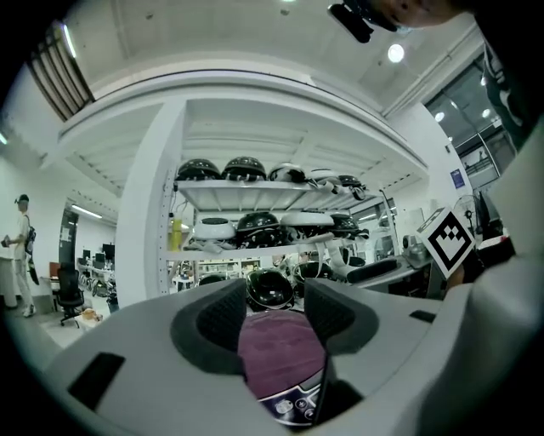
**Question:** How far does the camera sit from the surface at 372,192? In m, please.
**Answer:** Around 1.092 m.

**Question:** How far does the camera sit from the surface at 260,100? In m, please.
**Answer:** Around 0.904 m.

**Question:** How far does the camera sit from the surface at 243,264? In m, please.
**Answer:** Around 5.052 m.

**Question:** How far does the camera sit from the surface at 286,197? In m, please.
**Answer:** Around 1.122 m.

